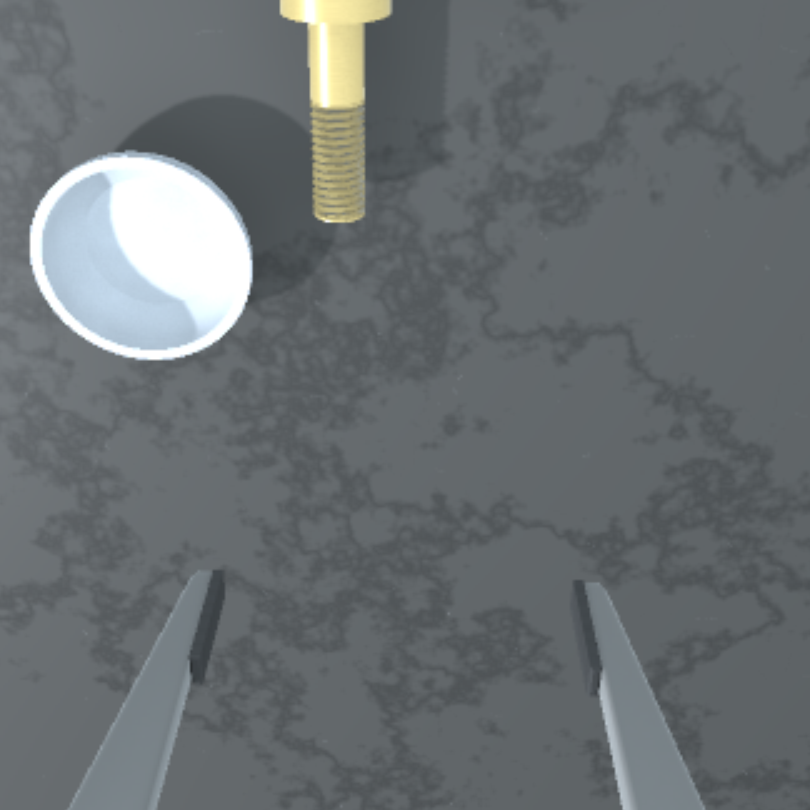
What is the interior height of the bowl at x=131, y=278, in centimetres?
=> 2.0 cm
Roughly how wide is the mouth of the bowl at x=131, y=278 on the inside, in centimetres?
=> 7.6 cm
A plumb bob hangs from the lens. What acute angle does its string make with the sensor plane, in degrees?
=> 58°
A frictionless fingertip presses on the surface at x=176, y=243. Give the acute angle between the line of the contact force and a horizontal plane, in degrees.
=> 90°
